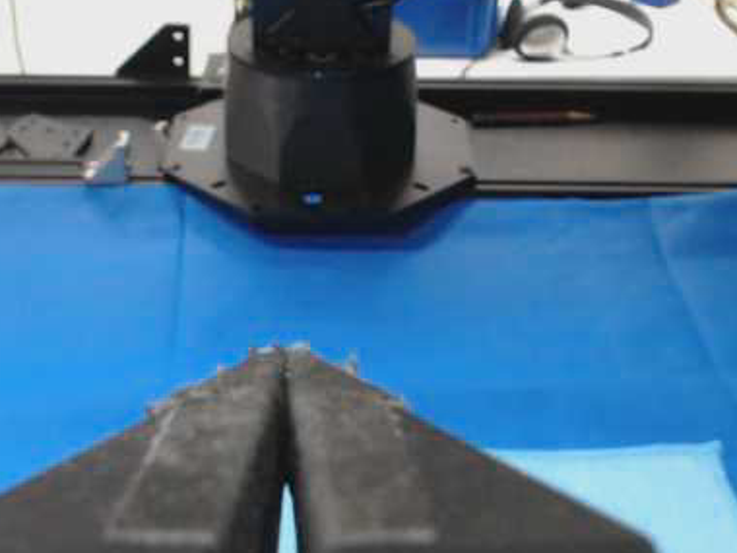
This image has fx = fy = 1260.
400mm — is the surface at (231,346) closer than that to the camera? No.
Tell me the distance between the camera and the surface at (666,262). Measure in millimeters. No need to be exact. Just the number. 764
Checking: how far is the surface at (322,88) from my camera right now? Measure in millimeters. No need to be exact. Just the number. 725
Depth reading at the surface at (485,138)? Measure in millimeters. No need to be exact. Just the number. 889
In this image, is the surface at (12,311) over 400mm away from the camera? Yes.
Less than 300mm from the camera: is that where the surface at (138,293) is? No.
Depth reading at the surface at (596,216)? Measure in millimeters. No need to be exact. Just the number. 812
